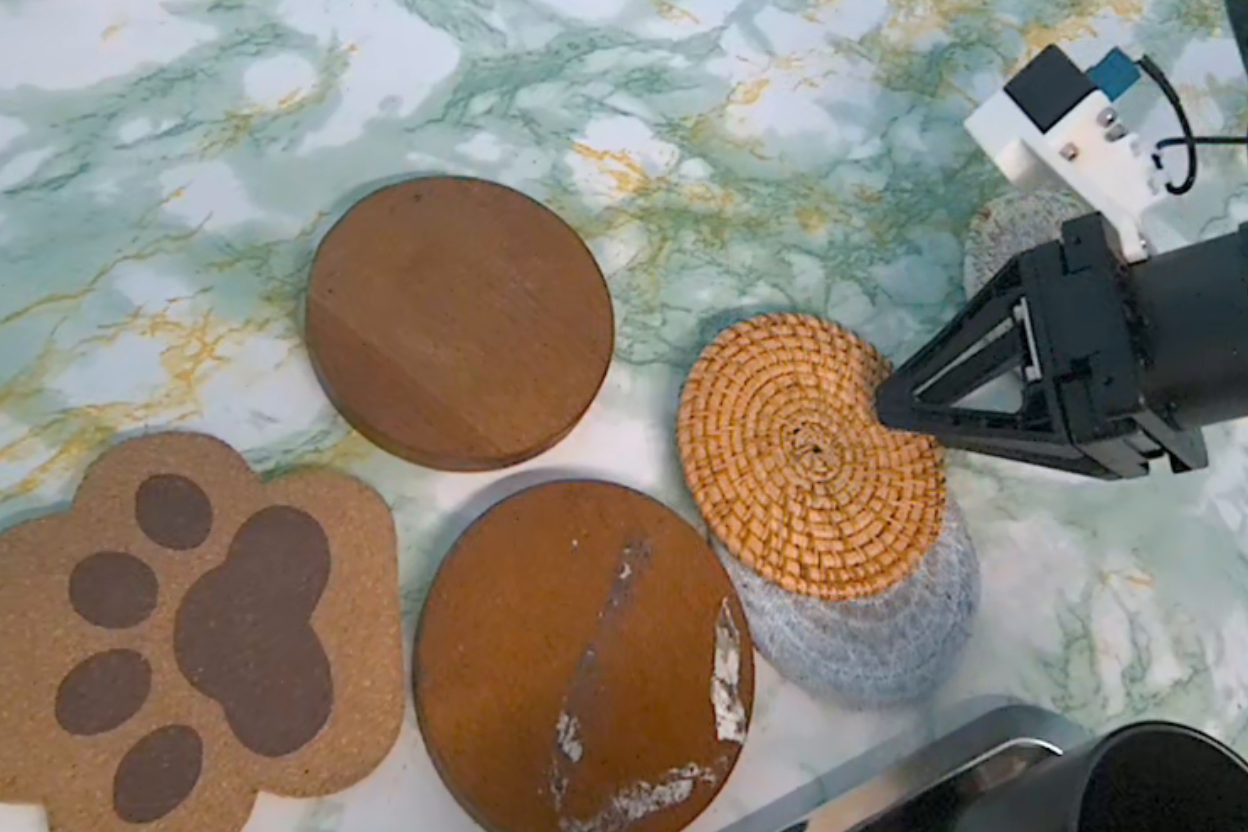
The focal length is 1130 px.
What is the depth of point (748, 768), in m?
0.366
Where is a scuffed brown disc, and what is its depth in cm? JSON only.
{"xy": [586, 630], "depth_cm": 36.1}
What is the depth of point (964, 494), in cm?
44.9
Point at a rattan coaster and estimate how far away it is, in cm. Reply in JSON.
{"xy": [822, 497], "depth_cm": 41.4}
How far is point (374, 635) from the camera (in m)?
0.342
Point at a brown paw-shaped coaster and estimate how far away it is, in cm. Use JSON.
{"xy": [182, 624], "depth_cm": 32.6}
